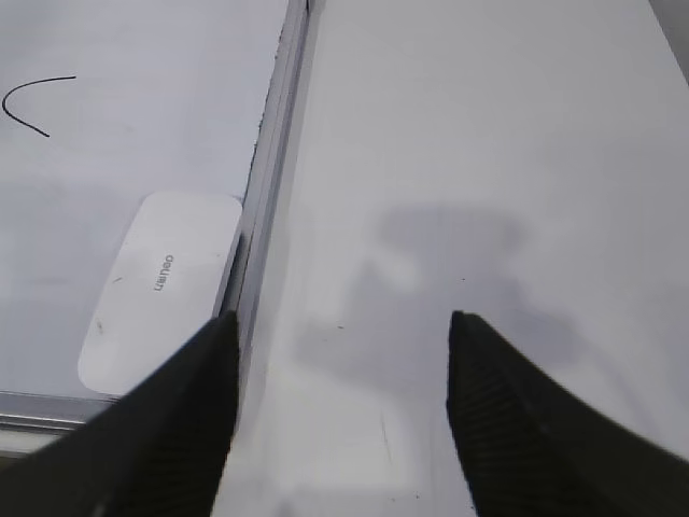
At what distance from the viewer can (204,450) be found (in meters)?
0.092

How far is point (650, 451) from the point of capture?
0.229 feet

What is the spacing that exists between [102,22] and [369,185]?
11.51 inches

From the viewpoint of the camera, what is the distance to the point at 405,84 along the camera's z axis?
46.4 cm

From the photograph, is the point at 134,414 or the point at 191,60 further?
the point at 191,60

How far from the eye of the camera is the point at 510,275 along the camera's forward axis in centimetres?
36.0

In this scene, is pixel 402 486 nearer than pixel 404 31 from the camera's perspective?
Yes

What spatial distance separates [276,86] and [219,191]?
117 mm

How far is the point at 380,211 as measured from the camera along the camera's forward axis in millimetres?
386

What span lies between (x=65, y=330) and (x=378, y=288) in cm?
19.1

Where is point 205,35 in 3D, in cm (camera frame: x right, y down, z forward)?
(-12.7, -18.2, 47.5)

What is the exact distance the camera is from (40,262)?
1.099ft

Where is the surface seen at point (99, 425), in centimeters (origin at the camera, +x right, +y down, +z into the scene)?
(-3.5, 2.7, 7.6)

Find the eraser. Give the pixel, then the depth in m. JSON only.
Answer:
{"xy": [159, 292], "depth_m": 0.291}

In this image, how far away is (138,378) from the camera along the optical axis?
26.8 centimetres

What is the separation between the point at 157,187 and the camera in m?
0.374

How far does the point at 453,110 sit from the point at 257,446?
30.5 cm

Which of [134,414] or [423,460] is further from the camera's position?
[423,460]
